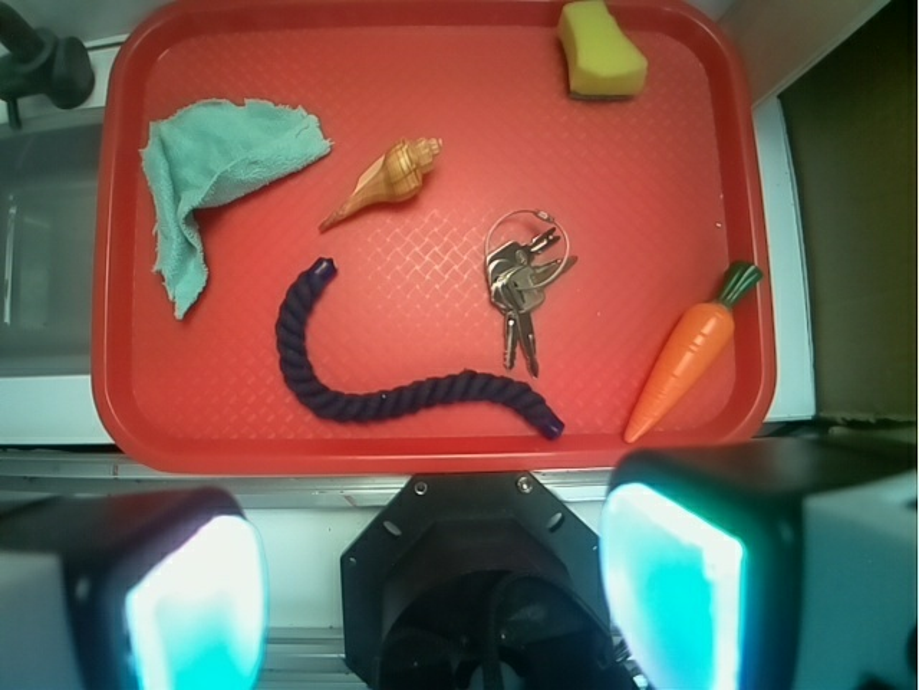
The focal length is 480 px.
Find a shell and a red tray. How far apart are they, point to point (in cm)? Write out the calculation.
Shell: at (394, 178), depth: about 27.0 cm
Red tray: at (649, 178), depth: about 30.0 cm
Offset across the image: about 16.3 cm
Depth offset = 30.0 - 27.0 = 3.0 cm
Distance = sqrt(offset across the image^2 + depth offset^2) = sqrt(16.3^2 + 3.0^2) = 16.6 cm
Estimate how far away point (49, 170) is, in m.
0.300
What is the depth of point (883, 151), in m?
0.241
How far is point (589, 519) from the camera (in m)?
0.282
